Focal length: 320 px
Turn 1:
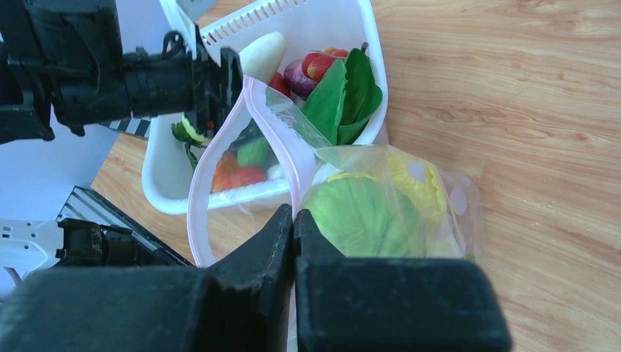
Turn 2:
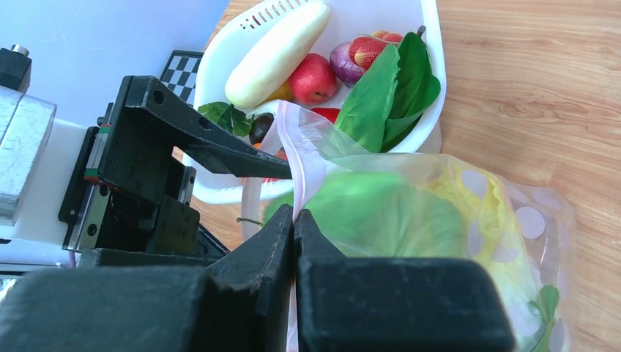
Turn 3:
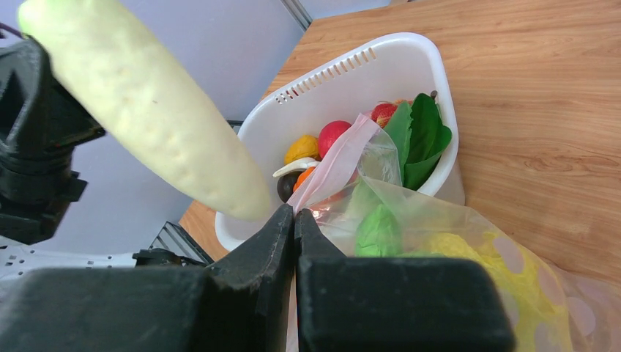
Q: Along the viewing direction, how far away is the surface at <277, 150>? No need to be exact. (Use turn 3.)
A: Maybe 0.59 m.
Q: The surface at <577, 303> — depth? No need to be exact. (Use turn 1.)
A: 0.31 m from the camera.
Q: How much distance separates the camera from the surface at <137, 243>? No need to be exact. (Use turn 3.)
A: The camera is 0.82 m from the surface at <137, 243>.
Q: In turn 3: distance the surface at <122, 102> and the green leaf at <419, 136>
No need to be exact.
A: Estimated: 0.26 m.
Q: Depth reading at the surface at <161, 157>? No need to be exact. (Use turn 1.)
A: 0.46 m from the camera.
